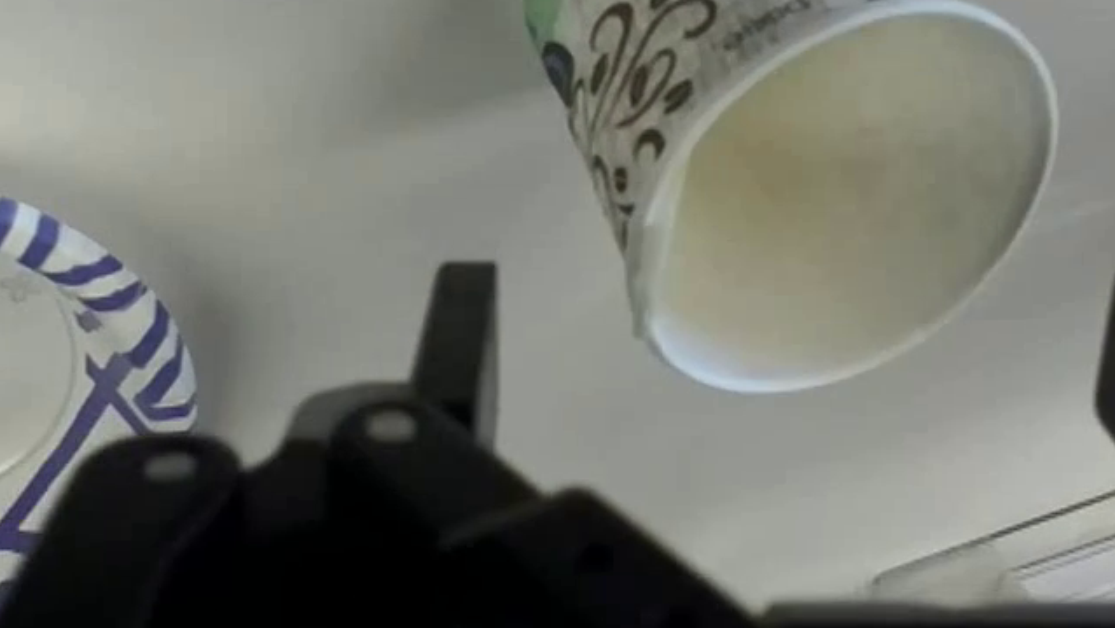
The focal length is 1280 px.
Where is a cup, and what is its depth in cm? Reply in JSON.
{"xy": [708, 41], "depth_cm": 22.7}
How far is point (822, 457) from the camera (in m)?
0.483
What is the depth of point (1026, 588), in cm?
59.3
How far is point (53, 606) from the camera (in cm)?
9.3
